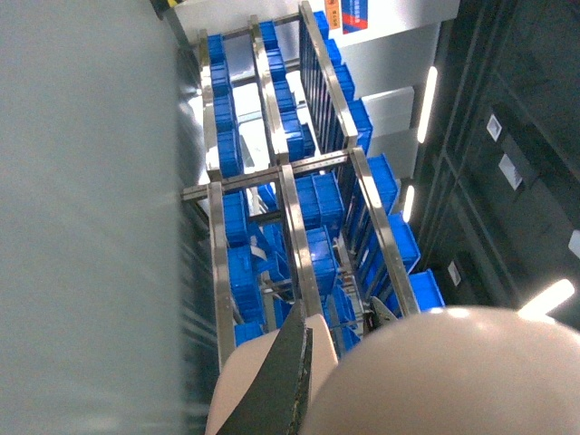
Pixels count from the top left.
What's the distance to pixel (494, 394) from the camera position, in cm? About 6.3cm
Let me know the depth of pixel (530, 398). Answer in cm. About 6.1cm
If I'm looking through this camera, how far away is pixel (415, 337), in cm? About 7.7cm
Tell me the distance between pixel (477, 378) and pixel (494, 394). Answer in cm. About 0.4cm
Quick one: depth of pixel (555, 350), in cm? About 6.8cm
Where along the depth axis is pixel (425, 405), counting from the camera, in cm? About 6.5cm
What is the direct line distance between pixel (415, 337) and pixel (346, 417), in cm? About 2.2cm
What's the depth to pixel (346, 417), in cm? About 7.0cm
